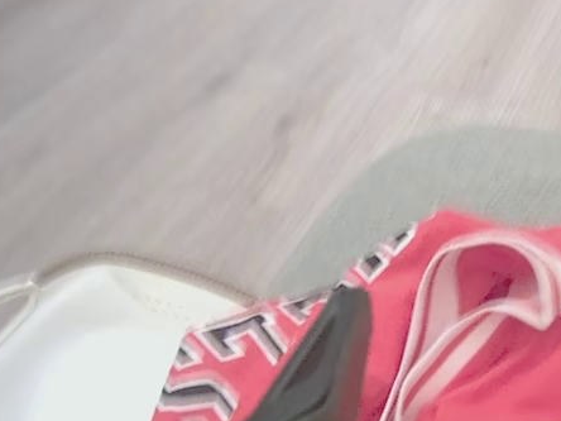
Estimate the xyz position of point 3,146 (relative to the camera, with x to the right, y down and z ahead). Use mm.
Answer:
(-409, -97, 1133)

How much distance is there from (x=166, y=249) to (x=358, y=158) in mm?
285

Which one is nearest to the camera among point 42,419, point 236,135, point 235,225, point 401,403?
point 401,403

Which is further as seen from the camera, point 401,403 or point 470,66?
point 470,66

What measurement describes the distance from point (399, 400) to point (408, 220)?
137 millimetres

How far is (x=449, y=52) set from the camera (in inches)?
42.16

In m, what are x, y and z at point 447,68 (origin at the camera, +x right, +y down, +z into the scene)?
(0.277, -0.245, 1.039)

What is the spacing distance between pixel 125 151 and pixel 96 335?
0.452 metres

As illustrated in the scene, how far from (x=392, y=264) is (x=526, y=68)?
883 millimetres

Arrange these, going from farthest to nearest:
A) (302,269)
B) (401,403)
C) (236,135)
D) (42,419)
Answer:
(236,135)
(42,419)
(302,269)
(401,403)

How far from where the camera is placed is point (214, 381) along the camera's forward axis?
0.235 m

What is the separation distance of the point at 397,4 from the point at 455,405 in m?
1.157

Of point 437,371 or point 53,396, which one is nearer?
point 437,371

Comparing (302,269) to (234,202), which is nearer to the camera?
(302,269)

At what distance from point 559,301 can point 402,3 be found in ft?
3.721

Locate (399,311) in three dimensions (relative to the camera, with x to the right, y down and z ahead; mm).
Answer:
(40, 35, 214)

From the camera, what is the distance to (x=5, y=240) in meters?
0.970

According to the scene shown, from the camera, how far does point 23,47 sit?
1.359 metres

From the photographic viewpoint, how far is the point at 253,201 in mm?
916

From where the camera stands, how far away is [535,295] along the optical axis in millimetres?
192

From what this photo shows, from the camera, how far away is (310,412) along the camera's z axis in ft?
0.264

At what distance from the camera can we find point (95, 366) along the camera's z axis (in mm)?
643

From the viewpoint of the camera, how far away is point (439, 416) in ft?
0.576
